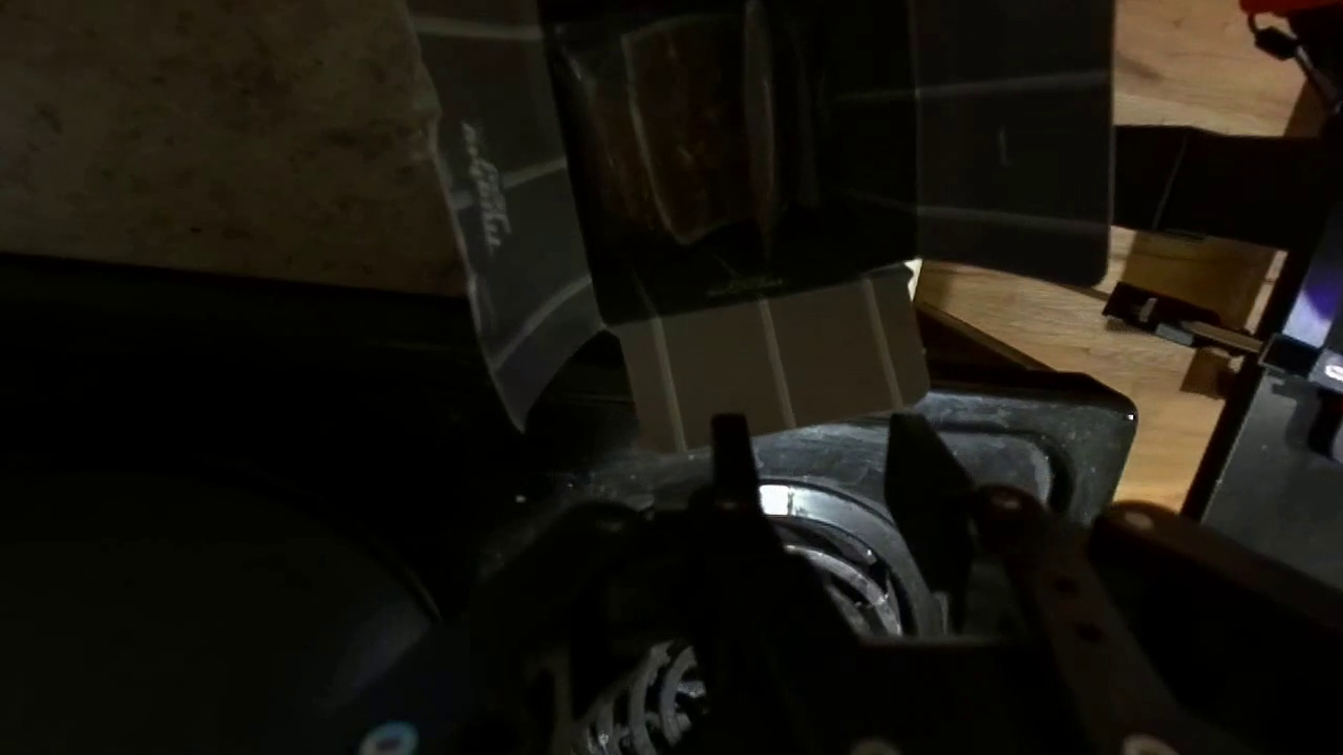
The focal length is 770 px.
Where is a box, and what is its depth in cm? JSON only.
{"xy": [710, 153], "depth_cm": 25.6}
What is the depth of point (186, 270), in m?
0.296
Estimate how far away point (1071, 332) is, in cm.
136.1
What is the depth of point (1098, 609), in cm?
9.3
